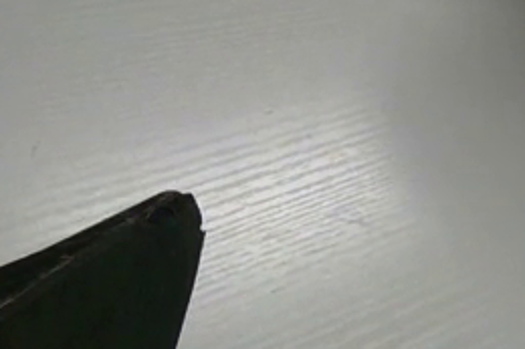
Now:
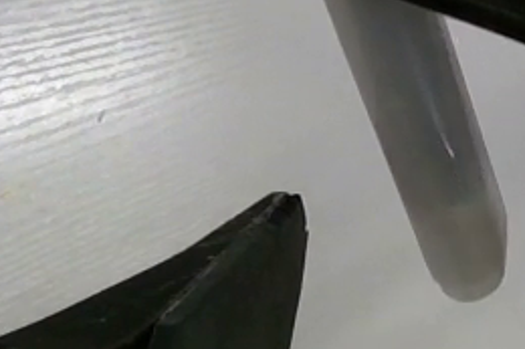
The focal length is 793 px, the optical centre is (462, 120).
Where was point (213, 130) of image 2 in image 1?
[462, 121]
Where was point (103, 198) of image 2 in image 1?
[388, 161]
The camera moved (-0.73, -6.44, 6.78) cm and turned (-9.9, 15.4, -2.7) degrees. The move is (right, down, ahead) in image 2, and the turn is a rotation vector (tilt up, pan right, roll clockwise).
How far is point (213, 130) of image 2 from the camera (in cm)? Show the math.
In image 1: (462, 121)
Lens distortion: small
With the camera's turn undone = (462, 121) rotated by (9.9, -15.4, 2.7) degrees = (245, -26)
Parallax in y = -26 − 130 = -156 px
Pixels from centre = -26 − 120 = -146 px
Depth = (focal length × move down − pixels from centre × move ahead) / parallax = (793 × (-6.44) − (-146) × 6.78) / (-156) = (-5106.92 − (-989.88)) / (-156) = -4117.04 / (-156) = 26.4 cm
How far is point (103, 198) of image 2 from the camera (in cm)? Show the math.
In image 1: (388, 161)
Lens distortion: small
With the camera's turn undone = (388, 161) rotated by (9.9, -15.4, 2.7) degrees = (161, 12)
Parallax in y = 12 − 198 = -186 px
Pixels from centre = 12 − 120 = -108 px
Depth = (focal length × move down − pixels from centre × move ahead) / parallax = (793 × (-6.44) − (-108) × 6.78) / (-186) = (-5106.92 − (-732.24)) / (-186) = -4374.68 / (-186) = 23.5 cm
